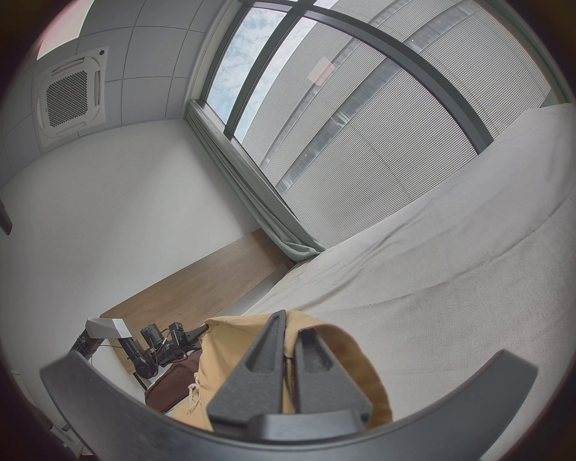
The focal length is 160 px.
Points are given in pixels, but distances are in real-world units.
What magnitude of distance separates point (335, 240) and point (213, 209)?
107.3 cm

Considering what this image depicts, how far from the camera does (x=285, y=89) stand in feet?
3.202

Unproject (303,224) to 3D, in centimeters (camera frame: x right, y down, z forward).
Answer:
(12.7, -5.6, 127.4)

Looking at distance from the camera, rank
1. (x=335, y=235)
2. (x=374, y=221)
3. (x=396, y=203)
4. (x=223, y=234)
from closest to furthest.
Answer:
(x=396, y=203)
(x=374, y=221)
(x=335, y=235)
(x=223, y=234)

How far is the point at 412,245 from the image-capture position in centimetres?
35.0

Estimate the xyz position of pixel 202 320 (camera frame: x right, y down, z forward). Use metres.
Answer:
(-0.533, 0.565, 0.824)

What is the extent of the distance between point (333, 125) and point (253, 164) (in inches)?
31.12

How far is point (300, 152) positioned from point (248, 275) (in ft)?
3.321

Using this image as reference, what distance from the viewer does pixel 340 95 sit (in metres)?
0.773

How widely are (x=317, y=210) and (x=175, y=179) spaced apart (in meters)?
1.332

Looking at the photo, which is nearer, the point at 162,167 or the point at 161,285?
the point at 161,285

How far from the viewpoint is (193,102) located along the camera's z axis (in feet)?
4.783

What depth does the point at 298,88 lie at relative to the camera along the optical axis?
3.003 ft

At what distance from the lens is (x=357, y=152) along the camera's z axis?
0.848 m

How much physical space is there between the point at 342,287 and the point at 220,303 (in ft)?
2.803

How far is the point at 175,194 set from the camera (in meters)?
1.184

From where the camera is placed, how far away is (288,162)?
1192mm

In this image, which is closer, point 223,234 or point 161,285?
point 161,285

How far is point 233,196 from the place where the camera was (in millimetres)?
1481

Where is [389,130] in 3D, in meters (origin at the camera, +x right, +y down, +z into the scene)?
(0.579, -0.568, 0.692)

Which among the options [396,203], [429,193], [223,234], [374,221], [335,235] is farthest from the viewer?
[223,234]

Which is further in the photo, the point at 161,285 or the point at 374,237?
the point at 161,285

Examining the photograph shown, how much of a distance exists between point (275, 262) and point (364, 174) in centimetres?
96.5
